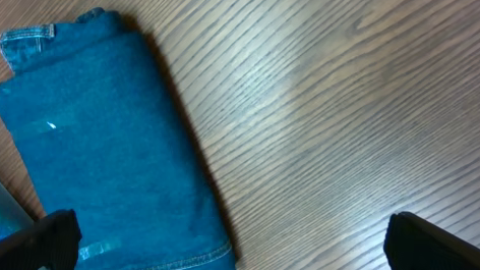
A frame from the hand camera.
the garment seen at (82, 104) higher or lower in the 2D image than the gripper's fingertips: higher
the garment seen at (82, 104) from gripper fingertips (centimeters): 26
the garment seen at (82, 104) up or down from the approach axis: down
